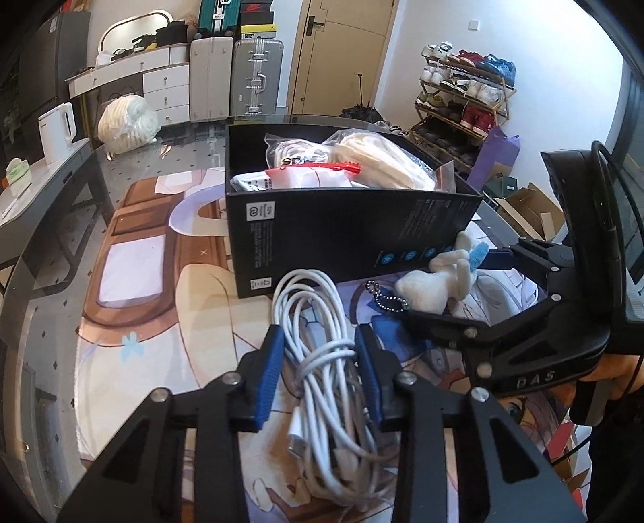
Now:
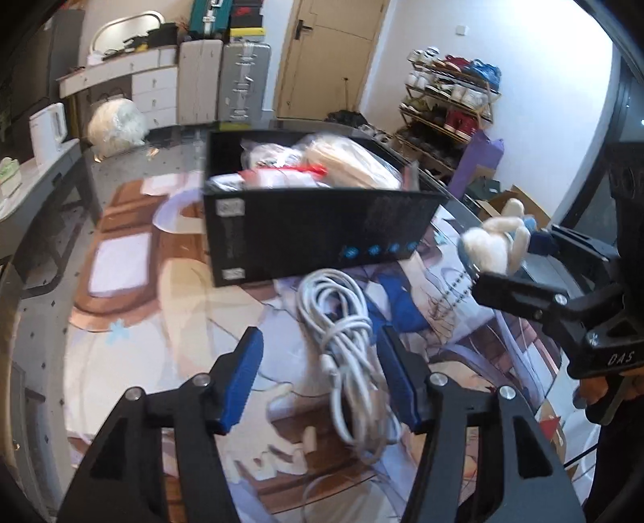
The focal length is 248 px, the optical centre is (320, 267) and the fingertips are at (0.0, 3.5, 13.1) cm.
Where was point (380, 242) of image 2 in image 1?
[417, 247]
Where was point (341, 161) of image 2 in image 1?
[376, 159]
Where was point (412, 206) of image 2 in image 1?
[450, 208]
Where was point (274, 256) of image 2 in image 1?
[304, 263]
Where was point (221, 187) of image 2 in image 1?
[244, 186]
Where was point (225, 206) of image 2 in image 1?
[254, 209]
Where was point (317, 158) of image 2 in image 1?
[348, 155]
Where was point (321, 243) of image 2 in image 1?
[356, 249]
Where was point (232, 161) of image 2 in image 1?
[254, 158]
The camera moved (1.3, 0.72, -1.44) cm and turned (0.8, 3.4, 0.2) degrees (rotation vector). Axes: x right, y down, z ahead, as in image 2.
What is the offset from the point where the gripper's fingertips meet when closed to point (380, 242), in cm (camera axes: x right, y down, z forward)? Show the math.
Match in image 1: (417, 247)
Lens distortion: too large to triangulate
Depth ≈ 19.1 cm
Right of the camera ≈ 4.8 cm
Down from the camera ≈ -2.0 cm
Offset = (right, down, depth) - fingertips = (4.8, -2.0, 19.1) - (0.0, 3.5, 13.1) = (4.8, -5.5, 6.0) cm
Between the fingers? no
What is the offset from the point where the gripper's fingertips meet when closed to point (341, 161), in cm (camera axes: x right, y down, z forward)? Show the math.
Match in image 1: (376, 159)
Lens distortion: too large to triangulate
Depth ≈ 18.4 cm
Right of the camera ≈ 1.7 cm
Down from the camera ≈ -8.4 cm
Offset = (right, down, depth) - fingertips = (1.7, -8.4, 18.4) - (0.0, 3.5, 13.1) = (1.7, -11.9, 5.3) cm
Between the fingers? no
